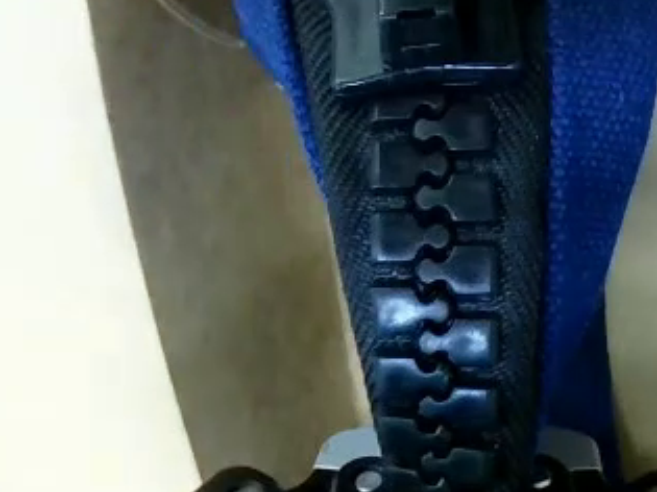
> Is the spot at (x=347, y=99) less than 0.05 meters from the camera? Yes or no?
No
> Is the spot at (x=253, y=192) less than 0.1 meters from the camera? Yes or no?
No
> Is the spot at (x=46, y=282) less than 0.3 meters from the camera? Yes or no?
Yes
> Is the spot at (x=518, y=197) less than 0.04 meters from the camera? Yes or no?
No
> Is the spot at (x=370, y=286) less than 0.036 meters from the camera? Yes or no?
No
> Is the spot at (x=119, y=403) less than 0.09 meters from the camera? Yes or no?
No
